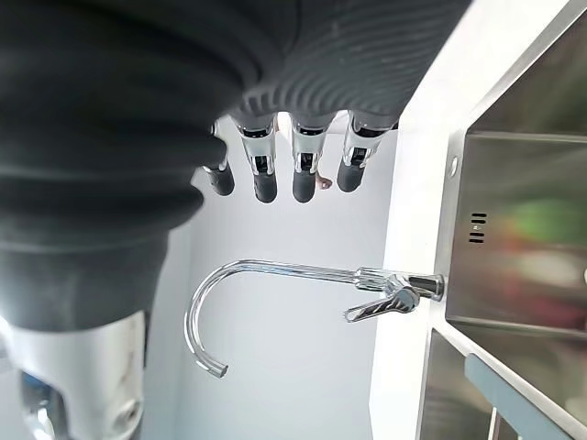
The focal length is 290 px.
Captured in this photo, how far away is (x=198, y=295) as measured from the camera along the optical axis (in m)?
0.51

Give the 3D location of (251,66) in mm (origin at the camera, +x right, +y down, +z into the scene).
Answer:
(-6, -36, 62)

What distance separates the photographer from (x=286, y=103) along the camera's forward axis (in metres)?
0.09

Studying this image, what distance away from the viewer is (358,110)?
9.9cm

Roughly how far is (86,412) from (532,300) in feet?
1.82

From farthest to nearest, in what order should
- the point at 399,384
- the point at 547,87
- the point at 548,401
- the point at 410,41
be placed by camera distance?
the point at 399,384 → the point at 547,87 → the point at 548,401 → the point at 410,41

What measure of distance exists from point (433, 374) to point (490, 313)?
0.15 metres

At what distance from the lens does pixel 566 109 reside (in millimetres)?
339

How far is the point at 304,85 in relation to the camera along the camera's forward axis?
3.20 inches

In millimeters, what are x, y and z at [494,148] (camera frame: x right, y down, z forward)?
(319, -126, 431)

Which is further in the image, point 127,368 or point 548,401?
point 548,401

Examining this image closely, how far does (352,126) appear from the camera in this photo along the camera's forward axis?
0.430 ft

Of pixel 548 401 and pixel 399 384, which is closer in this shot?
pixel 548 401

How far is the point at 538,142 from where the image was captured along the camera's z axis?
413 millimetres

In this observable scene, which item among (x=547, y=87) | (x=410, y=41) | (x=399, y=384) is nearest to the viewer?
(x=410, y=41)

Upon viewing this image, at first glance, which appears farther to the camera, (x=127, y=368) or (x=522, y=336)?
(x=522, y=336)

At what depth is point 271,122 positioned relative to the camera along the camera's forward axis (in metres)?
0.12

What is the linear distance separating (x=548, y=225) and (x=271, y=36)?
1.745 feet

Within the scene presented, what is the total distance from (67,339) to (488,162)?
0.53 metres

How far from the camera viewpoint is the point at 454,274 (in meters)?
0.46

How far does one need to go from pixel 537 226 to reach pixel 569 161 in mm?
98

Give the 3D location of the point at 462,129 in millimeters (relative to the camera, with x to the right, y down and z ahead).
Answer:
(283, -161, 448)
